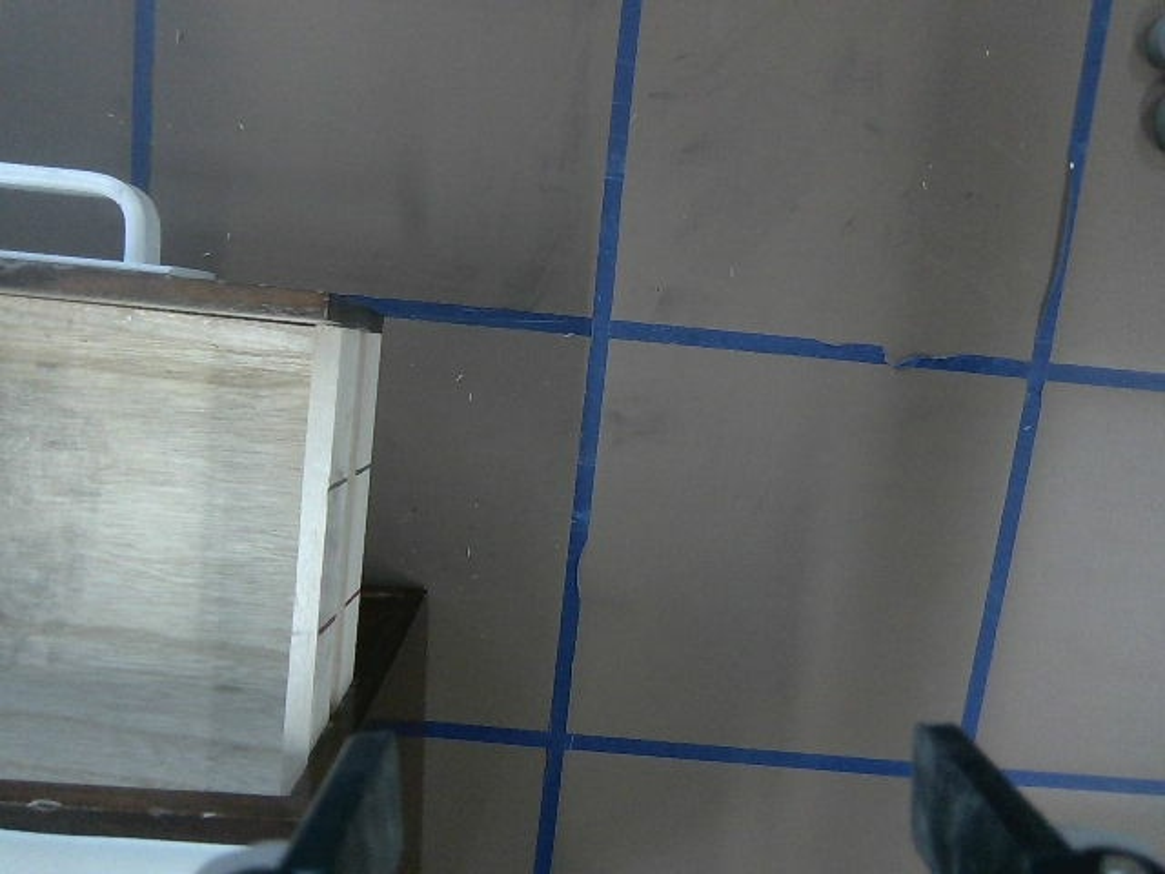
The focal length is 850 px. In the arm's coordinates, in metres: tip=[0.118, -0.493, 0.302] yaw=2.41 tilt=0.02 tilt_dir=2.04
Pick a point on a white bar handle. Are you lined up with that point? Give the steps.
White bar handle: at (50, 181)
Spot straight below the gripper: (603, 484)
Offset right in the image ≈ -0.194 m
Offset up in the image ≈ 0.136 m
Image right, in the arm's axes = (cos(yaw), sin(yaw)) = (cos(2.41), sin(2.41)) = (-0.744, 0.668)
Image up, in the arm's axes = (-sin(yaw), cos(yaw)) = (-0.668, -0.744)
Move = offset right × image right + offset up × image up = -0.194 × (-0.744, 0.668) + 0.136 × (-0.668, -0.744) = (0.053, -0.231) m
Goal = tip + move = (0.118, -0.493) + (0.053, -0.231) = (0.171, -0.724) m
Distance to move = √(0.053² + (-0.231)²) = 0.237 m
Lined up (within 0.02 m)? 0.237 ≥ 0.02, so no
